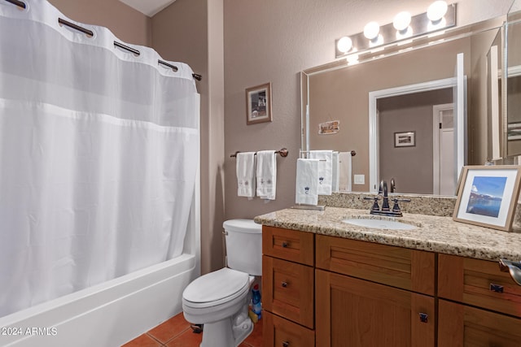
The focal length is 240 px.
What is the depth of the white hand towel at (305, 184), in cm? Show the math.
Endpoints: (308, 158), (306, 205)
Real span ~ 29.8 cm
Span in pixels = sqrt((308 - 306)**2 + (205 - 158)**2) = 47 px
Depth = focal length * real span / span in pixels = 240 * 29.8 / 47 = 152.2 cm
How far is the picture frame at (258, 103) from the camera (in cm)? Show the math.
Endpoints: (258, 85), (259, 123)
Real span ~ 30.6 cm
Span in pixels = sqrt((259 - 258)**2 + (123 - 85)**2) = 38 px
Depth = focal length * real span / span in pixels = 240 * 30.6 / 38 = 193.3 cm
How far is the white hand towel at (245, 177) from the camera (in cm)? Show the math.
Endpoints: (245, 152), (245, 197)
Real span ~ 36.2 cm
Span in pixels = 197 - 152 = 45 px
Depth = focal length * real span / span in pixels = 240 * 36.2 / 45 = 193.1 cm
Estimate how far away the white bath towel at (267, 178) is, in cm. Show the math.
Endpoints: (266, 150), (266, 199)
Real span ~ 37.4 cm
Span in pixels = 199 - 150 = 49 px
Depth = focal length * real span / span in pixels = 240 * 37.4 / 49 = 183.2 cm
